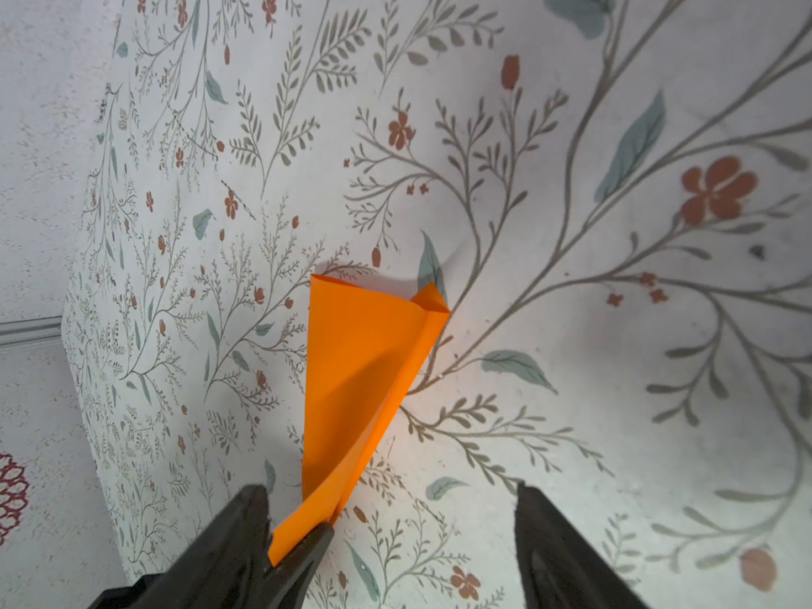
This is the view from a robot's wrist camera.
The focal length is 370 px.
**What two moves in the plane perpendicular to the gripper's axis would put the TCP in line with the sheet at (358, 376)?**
Go 0.6 in to the left and 1.1 in down.

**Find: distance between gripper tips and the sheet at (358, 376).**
3.7 in, roughly.

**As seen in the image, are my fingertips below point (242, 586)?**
No.

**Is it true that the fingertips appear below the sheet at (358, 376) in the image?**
Yes.

